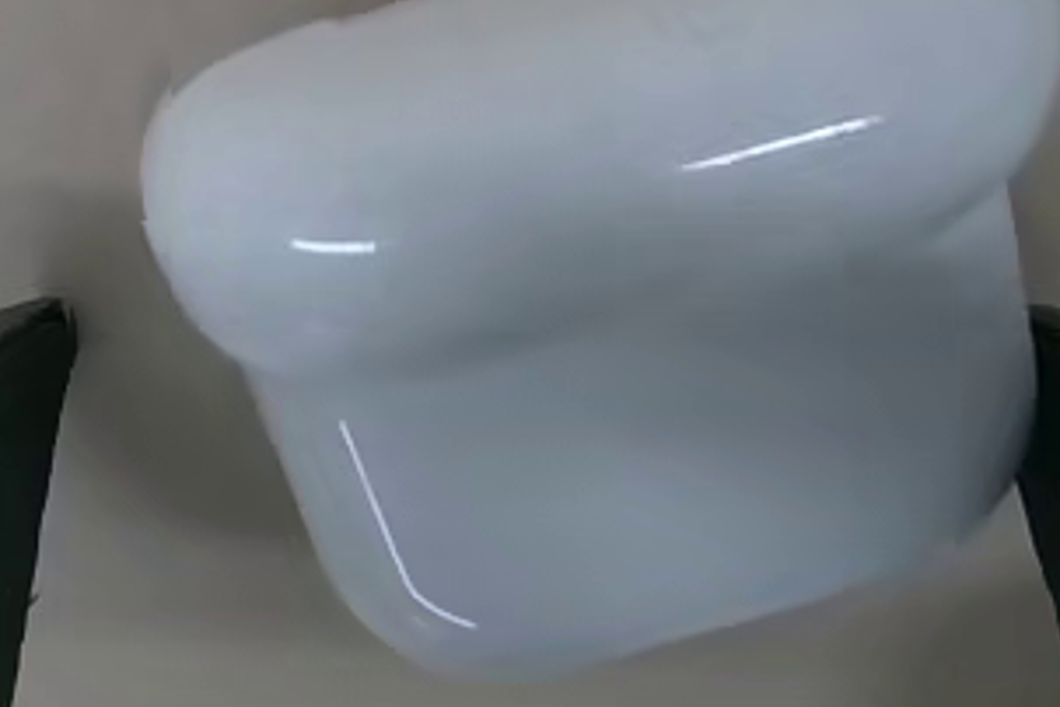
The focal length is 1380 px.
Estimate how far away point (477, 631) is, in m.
0.089
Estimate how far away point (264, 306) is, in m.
0.075
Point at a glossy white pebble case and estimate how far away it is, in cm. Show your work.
Pixel: (599, 257)
Edges: (263, 405), (1011, 172)
Size in the image = √((1011 - 263)² + (405 - 172)²) = 783 px
Physical size ≈ 4.5 cm
Depth = focal length · physical size / size in the image = 1380 · 4.5 / 783 = 7.9 cm
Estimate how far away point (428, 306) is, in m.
0.077
